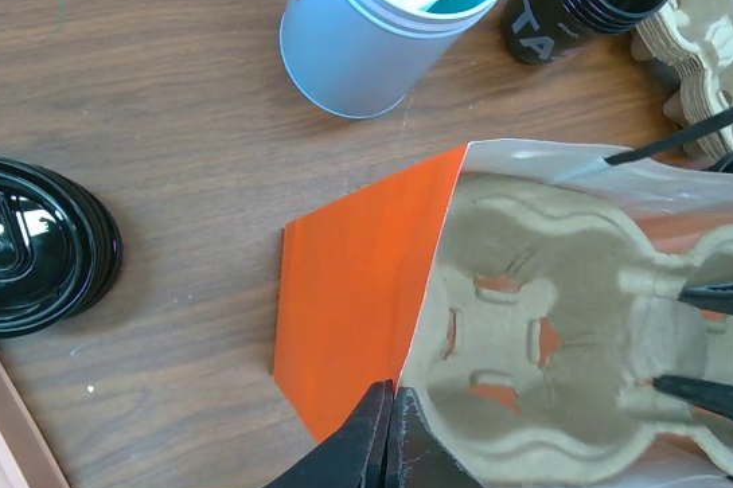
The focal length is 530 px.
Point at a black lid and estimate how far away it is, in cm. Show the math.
Location: (51, 238)
Endpoints: (52, 172), (52, 323)
Span in pixels = 323 - 172 = 151 px
Real span ≈ 7.8 cm
Distance = focal length · real span / span in pixels = 530 · 7.8 / 151 = 27.4 cm
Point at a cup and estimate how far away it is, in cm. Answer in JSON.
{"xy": [553, 16], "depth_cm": 38.1}
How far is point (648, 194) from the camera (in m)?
0.195
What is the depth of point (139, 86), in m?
0.349
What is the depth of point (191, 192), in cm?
36.3
